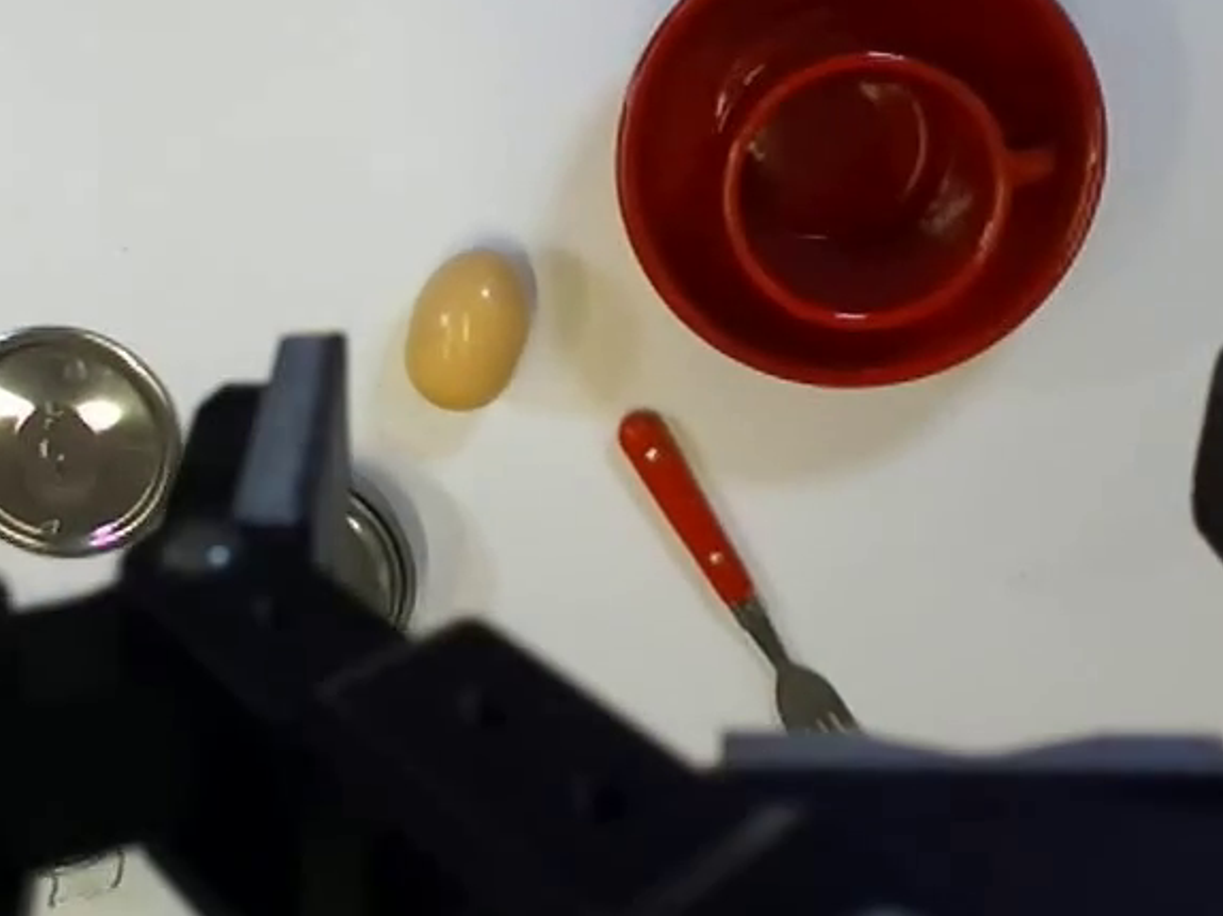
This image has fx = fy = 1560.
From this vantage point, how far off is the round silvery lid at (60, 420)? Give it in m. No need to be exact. About 0.62 metres.
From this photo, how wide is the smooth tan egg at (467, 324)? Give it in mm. About 42 millimetres.
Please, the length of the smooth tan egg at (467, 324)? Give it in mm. About 60 millimetres.
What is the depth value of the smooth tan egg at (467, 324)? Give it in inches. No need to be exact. About 22 inches.
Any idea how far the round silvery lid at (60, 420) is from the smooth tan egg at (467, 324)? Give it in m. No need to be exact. About 0.18 metres.
